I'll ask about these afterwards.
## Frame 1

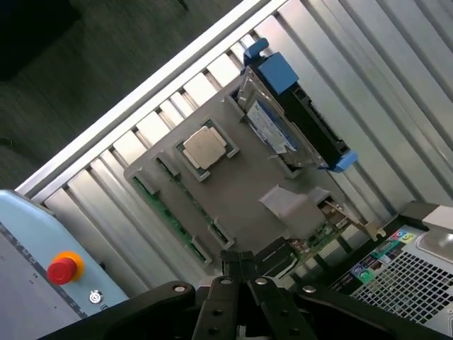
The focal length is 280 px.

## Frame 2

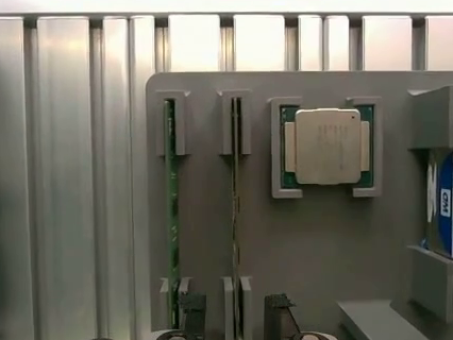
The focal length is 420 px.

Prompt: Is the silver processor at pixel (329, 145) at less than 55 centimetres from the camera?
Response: Yes.

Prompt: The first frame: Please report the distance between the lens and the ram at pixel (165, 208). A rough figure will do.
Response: Estimated at 35 centimetres.

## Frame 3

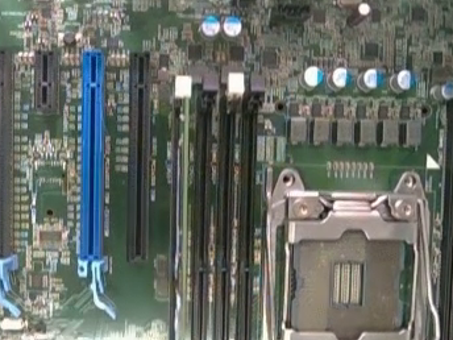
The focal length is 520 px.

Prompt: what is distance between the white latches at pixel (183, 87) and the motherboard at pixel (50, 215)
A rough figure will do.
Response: Straight line: 8 centimetres.

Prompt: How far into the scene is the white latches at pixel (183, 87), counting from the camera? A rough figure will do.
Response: 21 centimetres or so.

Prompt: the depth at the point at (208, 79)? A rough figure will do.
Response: About 22 centimetres.

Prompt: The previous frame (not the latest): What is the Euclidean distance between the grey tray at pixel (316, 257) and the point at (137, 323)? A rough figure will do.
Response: roughly 12 centimetres

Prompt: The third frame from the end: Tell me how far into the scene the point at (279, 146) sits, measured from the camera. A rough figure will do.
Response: About 30 centimetres.

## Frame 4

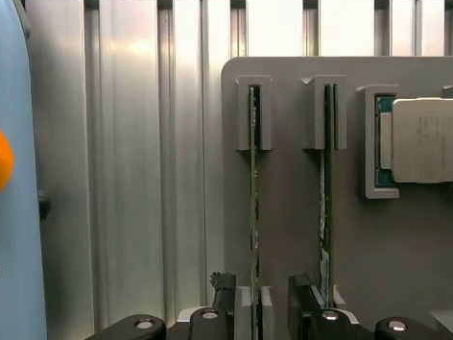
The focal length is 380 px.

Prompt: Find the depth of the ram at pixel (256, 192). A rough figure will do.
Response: The camera is 19 centimetres from the ram at pixel (256, 192).

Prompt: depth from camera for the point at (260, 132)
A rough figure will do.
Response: 18 centimetres from the camera.

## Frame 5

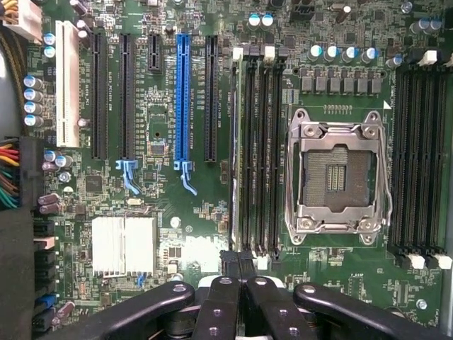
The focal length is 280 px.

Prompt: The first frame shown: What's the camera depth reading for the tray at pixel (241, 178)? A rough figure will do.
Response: Close to 36 centimetres.

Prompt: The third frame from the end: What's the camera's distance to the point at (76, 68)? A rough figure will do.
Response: Estimated at 23 centimetres.

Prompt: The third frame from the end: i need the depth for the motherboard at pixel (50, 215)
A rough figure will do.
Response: I'd estimate 22 centimetres.

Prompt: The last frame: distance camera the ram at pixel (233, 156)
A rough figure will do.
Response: It's 21 centimetres away.

